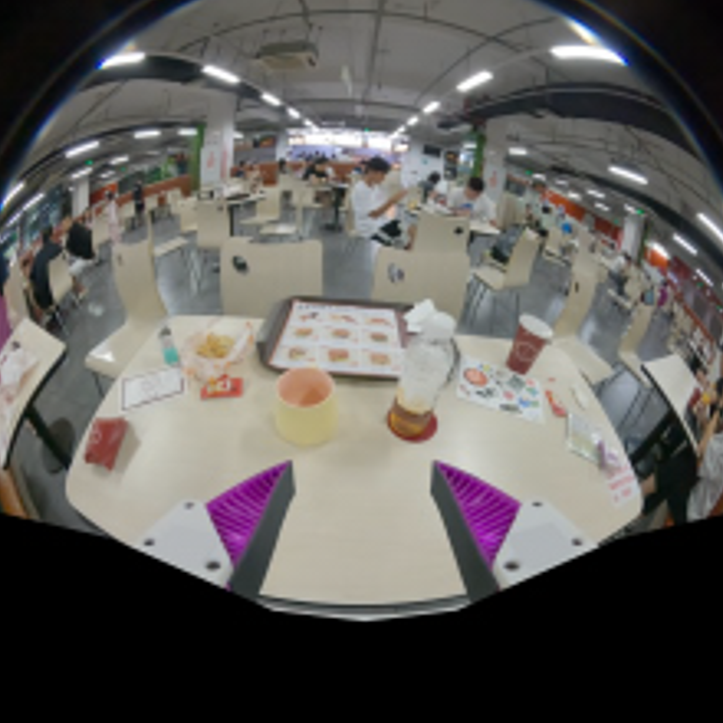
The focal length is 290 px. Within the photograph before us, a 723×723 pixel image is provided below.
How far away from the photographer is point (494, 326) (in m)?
2.599

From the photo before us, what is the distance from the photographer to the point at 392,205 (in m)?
2.340

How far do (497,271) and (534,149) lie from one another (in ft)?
21.593

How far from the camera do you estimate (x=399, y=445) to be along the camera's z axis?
1.472 feet

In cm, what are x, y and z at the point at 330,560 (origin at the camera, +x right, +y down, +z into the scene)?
(-4.0, 24.8, 29.4)

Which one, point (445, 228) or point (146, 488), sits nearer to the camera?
point (146, 488)

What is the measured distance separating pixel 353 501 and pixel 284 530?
105mm

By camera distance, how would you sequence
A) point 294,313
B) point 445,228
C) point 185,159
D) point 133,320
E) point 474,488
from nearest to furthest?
point 474,488
point 294,313
point 133,320
point 445,228
point 185,159

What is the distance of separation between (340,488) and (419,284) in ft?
2.401

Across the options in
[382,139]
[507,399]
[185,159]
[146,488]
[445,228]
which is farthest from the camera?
[382,139]

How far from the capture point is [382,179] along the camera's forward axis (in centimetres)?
213.2

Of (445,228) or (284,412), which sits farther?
(445,228)

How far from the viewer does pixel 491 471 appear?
415mm

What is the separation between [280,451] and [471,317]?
8.675ft

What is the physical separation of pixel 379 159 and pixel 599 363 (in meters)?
2.284

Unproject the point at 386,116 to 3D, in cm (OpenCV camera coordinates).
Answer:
(62.8, -651.3, 547.5)

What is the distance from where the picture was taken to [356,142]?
602.6cm

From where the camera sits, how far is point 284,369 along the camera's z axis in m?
0.546

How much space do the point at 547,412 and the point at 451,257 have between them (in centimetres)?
61.2

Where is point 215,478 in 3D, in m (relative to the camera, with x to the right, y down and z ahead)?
(-0.217, 0.173, 0.360)

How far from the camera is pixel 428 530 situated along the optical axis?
33.5 centimetres

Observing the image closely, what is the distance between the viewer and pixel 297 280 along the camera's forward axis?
88.8 centimetres

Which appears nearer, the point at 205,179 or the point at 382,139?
the point at 205,179
